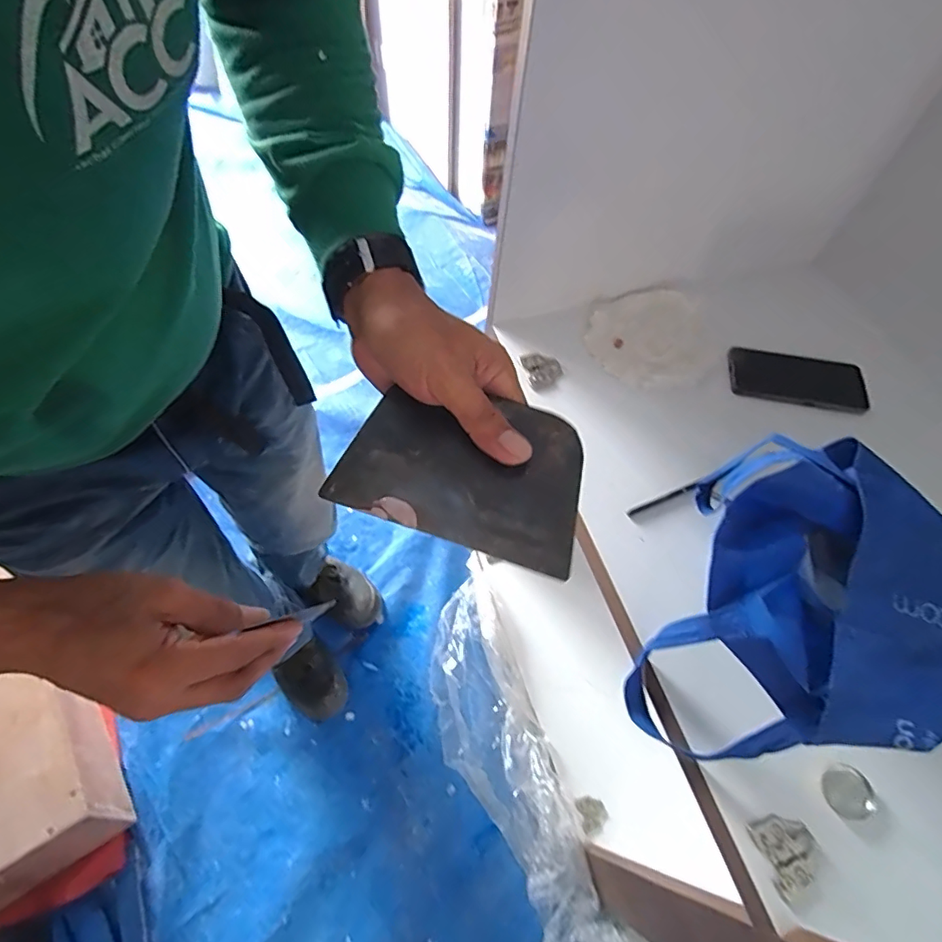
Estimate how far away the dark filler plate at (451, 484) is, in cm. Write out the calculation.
Edges: (327, 477), (572, 561)
Real size across the view ≈ 15.2 cm
Apparent size = √((572 − 327)² + (561 − 477)²) = 259 px
Focal length ≈ 530 px
Distance = focal length × real size ÷ apparent size = 530 × 15.2 ÷ 259 = 31.1 cm
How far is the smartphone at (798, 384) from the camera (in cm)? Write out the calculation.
Edges: (728, 369), (867, 391)
Real size across the view ≈ 18.4 cm
Apparent size = √((867 − 728)² + (391 − 369)²) = 141 px
Distance = focal length × real size ÷ apparent size = 530 × 18.4 ÷ 141 = 69.2 cm
